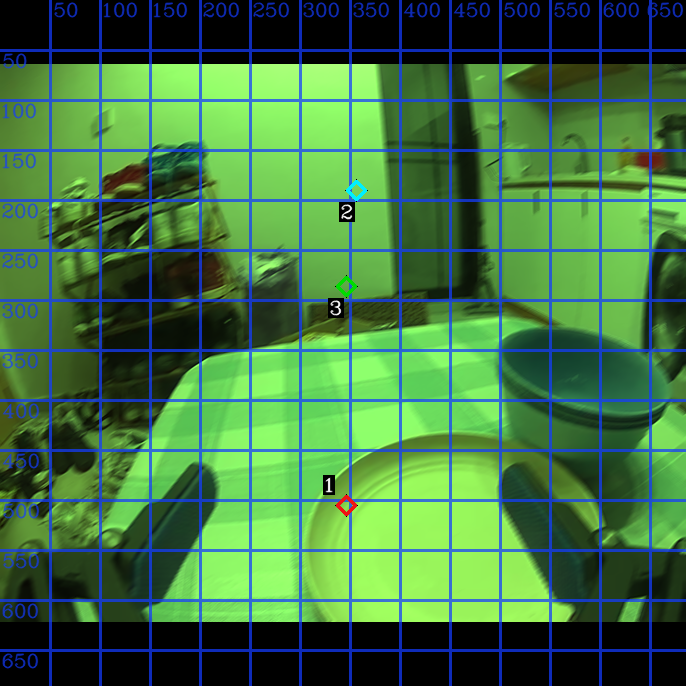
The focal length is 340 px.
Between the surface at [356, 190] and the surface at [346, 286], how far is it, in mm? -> 402
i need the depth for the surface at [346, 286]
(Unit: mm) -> 1388
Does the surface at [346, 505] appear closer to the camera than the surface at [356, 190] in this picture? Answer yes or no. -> yes
